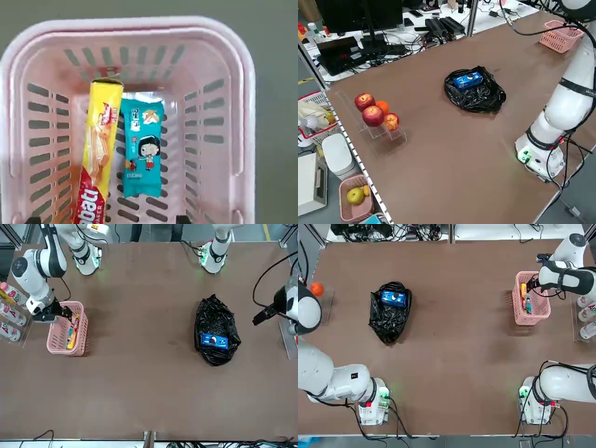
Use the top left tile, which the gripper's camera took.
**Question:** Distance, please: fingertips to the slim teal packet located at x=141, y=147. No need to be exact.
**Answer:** Close to 15 centimeters.

